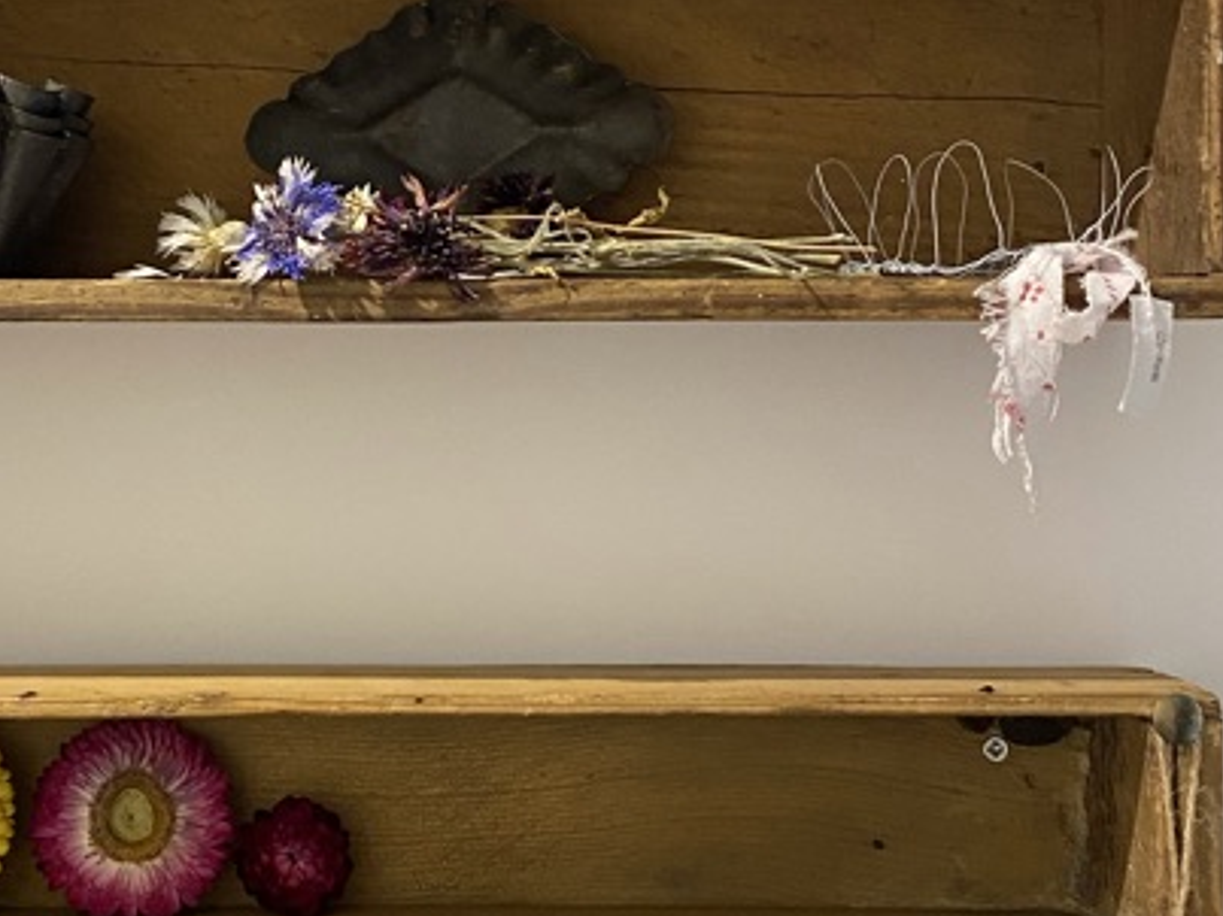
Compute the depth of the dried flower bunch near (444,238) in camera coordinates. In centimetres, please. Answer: That's 74.4 cm.
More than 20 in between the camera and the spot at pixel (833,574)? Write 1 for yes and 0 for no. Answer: 1
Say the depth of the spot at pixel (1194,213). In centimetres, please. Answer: Roughly 74.7 cm.
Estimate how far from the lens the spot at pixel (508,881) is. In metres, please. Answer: It's about 0.820 m away.
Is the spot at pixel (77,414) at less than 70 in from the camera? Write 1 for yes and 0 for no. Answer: 1
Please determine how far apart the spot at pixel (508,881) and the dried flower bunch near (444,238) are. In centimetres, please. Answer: Around 16.6 cm, point to point.
